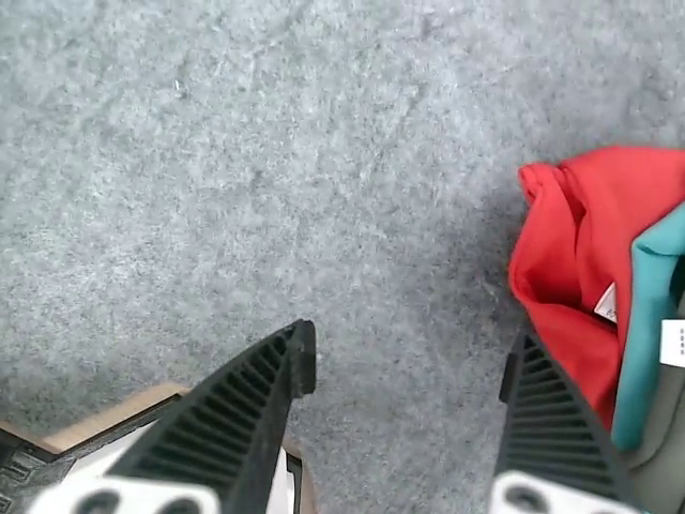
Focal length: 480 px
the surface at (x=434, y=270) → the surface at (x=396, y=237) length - 0.024 m
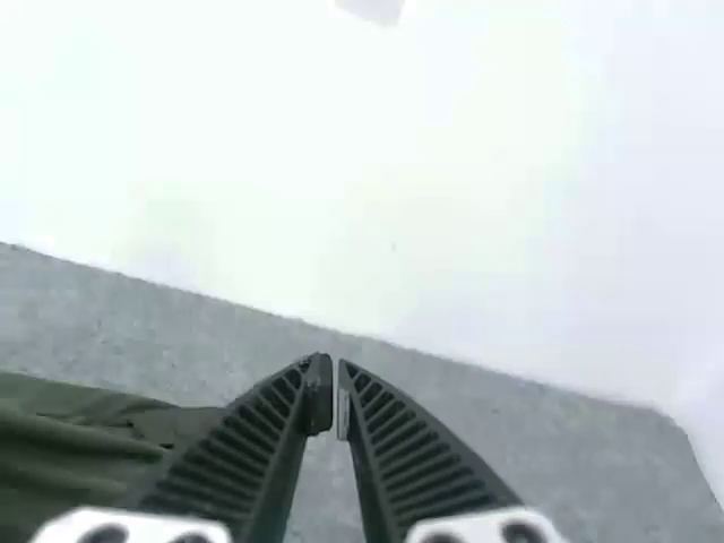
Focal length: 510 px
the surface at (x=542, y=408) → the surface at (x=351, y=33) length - 0.441 m
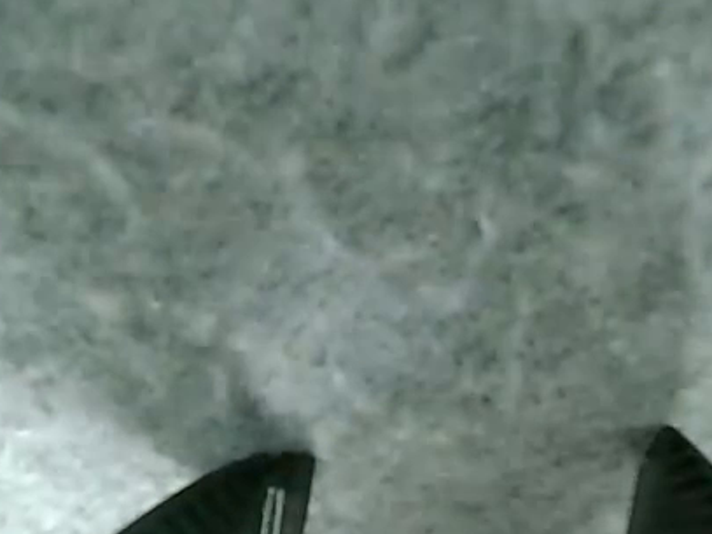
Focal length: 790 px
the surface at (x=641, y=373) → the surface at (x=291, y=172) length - 0.060 m
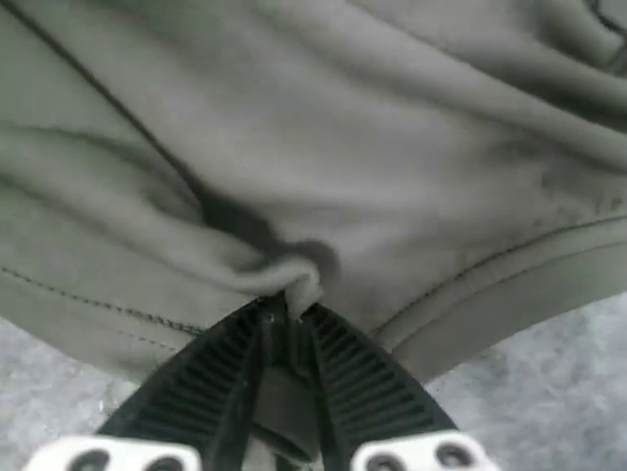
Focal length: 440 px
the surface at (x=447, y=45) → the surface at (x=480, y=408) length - 0.115 m
